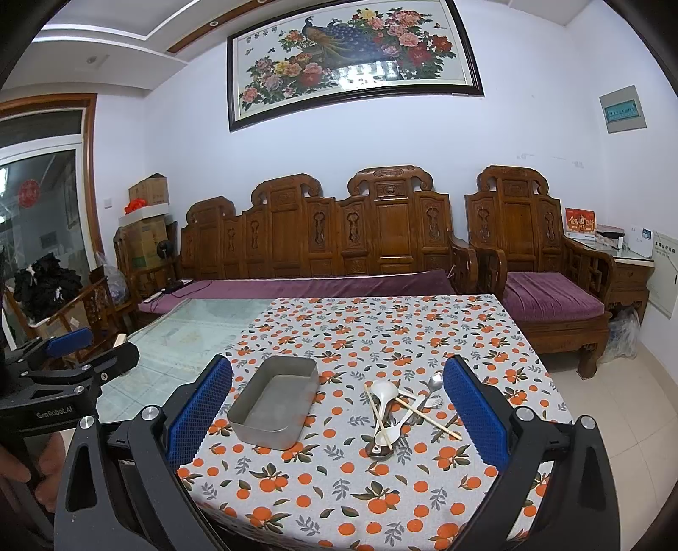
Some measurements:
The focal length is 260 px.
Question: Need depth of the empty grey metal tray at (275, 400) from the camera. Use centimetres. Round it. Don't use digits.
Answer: Forty-nine centimetres

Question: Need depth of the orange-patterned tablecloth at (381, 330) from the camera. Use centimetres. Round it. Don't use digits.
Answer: Seventy-two centimetres

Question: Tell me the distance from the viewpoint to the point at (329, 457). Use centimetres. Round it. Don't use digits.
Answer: Thirty-five centimetres

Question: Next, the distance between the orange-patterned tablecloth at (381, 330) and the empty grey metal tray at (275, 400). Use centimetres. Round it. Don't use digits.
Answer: Thirty-six centimetres

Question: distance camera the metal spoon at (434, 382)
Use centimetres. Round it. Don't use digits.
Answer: Forty-seven centimetres

